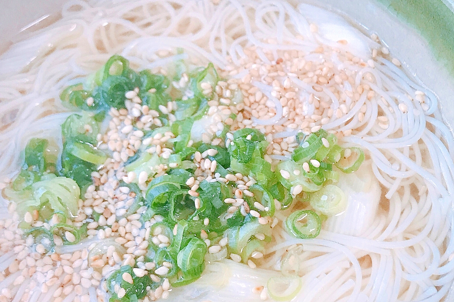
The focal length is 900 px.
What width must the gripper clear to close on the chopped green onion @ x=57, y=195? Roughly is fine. Just about 1 centimeter.
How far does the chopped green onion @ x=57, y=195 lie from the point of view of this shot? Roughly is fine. About 27 centimeters from the camera.
